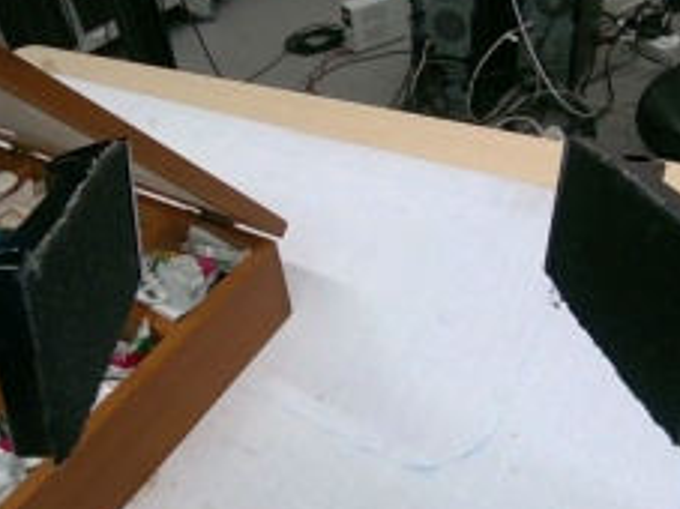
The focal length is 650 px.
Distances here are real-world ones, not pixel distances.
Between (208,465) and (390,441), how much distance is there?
8.1 centimetres

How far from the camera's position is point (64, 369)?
0.08 metres

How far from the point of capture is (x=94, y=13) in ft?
6.53

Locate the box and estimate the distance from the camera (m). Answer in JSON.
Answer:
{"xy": [154, 354], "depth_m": 0.270}

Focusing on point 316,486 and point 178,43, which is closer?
point 316,486

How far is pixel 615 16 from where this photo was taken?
196.0cm

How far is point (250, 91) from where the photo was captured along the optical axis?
573 mm

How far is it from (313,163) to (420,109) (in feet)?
4.36

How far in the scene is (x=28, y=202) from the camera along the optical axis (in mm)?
378

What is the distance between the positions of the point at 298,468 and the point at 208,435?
46 millimetres

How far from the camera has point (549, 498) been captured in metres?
0.26

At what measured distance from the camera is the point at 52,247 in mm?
79

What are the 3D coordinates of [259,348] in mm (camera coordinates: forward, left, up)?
(330, 41, -47)

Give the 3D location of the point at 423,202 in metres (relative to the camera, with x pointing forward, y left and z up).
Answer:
(0.405, -0.051, 0.033)

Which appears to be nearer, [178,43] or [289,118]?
[289,118]

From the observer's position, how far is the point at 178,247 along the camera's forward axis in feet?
1.11

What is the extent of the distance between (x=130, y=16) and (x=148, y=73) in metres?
0.86

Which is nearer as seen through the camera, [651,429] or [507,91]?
[651,429]
